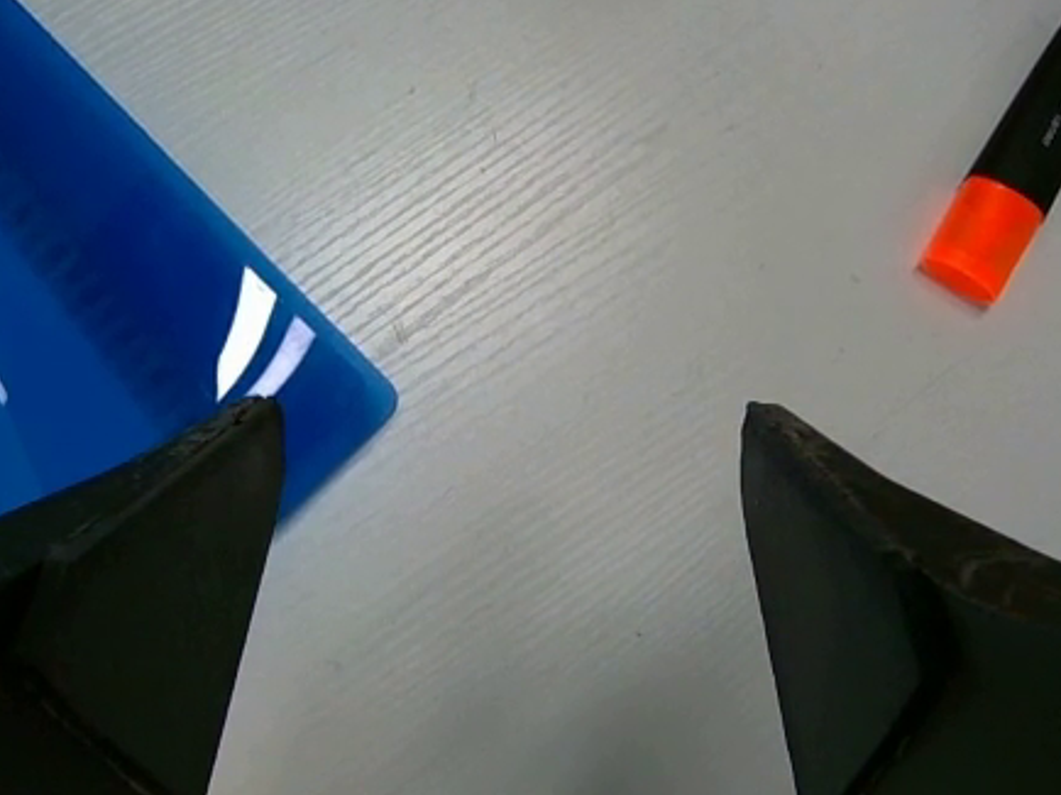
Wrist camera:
Straight-line distance, the orange cap at x=991, y=221 to the glossy blue plastic folder at x=18, y=299 (cm)? Number only.
=> 29.0
Give an estimate of the overall length of the orange cap. (Unit: cm) Number only.
=> 3.5
What's the actual width across the orange cap (cm)? Number only.
=> 2.5
